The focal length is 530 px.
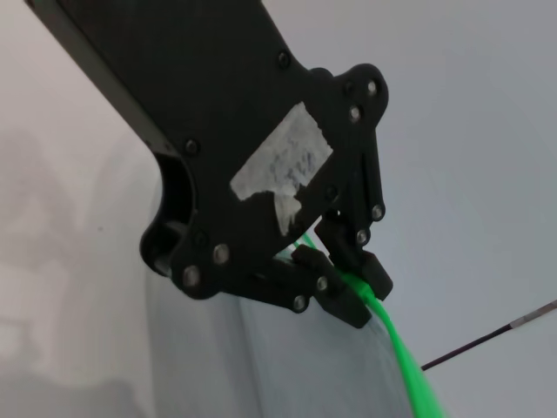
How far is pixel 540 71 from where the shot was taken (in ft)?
1.18

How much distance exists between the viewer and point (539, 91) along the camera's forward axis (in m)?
0.36

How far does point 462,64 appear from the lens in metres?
0.39

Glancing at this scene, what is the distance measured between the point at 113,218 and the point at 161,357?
9.9 centimetres

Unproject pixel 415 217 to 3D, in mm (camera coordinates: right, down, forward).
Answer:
(103, 5, 414)

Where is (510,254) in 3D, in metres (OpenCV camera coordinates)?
(0.157, 0.031, 0.369)

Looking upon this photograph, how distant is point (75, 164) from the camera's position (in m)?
0.36

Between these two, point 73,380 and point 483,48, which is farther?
point 483,48

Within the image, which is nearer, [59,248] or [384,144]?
[59,248]

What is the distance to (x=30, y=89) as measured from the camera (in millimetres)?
368

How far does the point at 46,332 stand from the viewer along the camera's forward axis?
11.15 inches

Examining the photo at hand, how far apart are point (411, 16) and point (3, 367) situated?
36.4 centimetres

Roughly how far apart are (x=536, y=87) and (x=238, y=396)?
11.27 inches

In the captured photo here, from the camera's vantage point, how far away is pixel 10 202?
0.31m

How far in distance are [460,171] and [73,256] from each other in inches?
10.74

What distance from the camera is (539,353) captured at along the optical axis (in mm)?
357

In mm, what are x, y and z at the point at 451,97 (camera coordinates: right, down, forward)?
(125, -84, 396)

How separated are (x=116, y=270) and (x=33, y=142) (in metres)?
0.10

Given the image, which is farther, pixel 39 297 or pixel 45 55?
pixel 45 55

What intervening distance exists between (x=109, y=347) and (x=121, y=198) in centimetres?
11.0

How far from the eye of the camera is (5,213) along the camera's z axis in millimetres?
304
